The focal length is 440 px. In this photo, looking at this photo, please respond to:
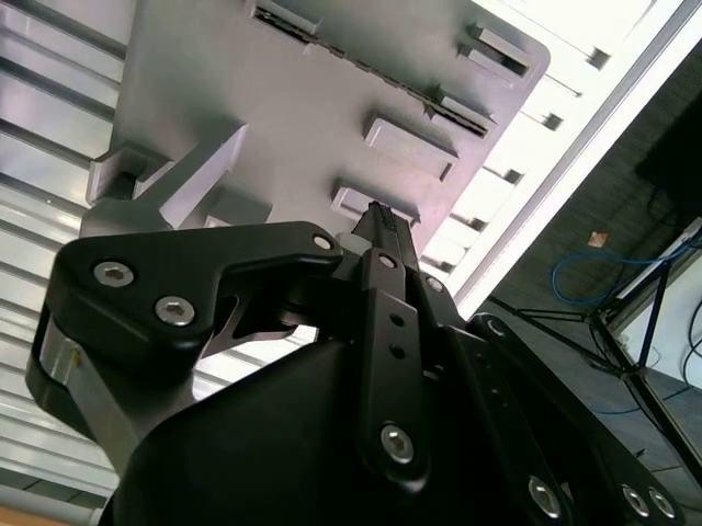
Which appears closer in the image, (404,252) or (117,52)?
(404,252)

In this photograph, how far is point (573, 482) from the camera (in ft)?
0.290

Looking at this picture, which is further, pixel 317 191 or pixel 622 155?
pixel 622 155

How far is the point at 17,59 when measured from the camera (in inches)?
10.12

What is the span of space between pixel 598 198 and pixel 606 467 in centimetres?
125.3

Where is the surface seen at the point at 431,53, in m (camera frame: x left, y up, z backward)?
(-0.045, 0.114, -0.239)

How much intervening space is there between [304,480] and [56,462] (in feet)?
1.814

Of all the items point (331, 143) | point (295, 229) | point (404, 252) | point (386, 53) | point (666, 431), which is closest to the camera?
point (295, 229)

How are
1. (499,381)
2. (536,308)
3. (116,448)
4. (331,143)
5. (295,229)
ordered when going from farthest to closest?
(536,308) → (331,143) → (295,229) → (499,381) → (116,448)

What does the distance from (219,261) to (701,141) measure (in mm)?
1346

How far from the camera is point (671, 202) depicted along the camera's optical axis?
1.152 meters

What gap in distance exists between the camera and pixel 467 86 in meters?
0.246

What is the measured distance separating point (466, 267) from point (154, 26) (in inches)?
9.85

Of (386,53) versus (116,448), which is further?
(386,53)

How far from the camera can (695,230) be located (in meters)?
0.918

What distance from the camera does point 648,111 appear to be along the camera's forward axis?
1.029m

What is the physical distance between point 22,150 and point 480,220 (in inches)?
12.30

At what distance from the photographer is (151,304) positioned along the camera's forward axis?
0.245ft

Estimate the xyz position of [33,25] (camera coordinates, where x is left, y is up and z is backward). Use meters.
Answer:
(0.182, 0.134, -0.247)

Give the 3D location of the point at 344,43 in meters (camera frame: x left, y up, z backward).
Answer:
(0.003, 0.119, -0.238)

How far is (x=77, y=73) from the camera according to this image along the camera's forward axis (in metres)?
0.260

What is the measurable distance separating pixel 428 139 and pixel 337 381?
0.677 feet

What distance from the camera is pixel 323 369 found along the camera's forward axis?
83 millimetres
